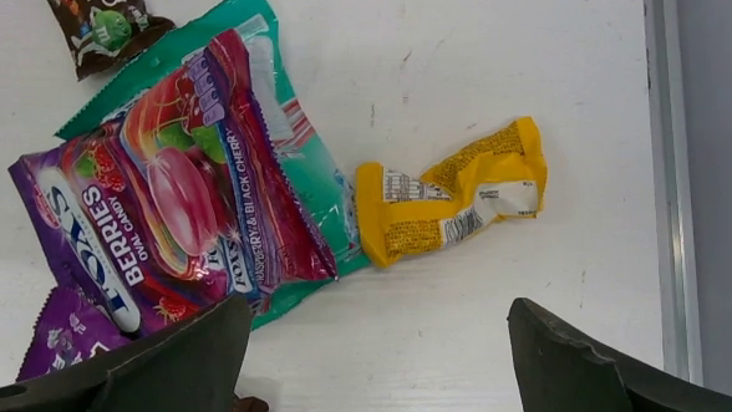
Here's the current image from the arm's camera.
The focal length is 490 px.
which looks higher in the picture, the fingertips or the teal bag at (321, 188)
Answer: The teal bag at (321, 188) is higher in the picture.
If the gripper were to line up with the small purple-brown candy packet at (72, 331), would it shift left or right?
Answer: It's left for the small purple-brown candy packet at (72, 331).
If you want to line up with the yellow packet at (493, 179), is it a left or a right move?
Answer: Pretty sure it's right.
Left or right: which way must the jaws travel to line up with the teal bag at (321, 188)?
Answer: Looks like left.
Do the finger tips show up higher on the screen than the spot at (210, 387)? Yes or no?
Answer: Yes.
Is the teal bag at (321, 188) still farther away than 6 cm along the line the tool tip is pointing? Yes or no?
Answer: Yes.
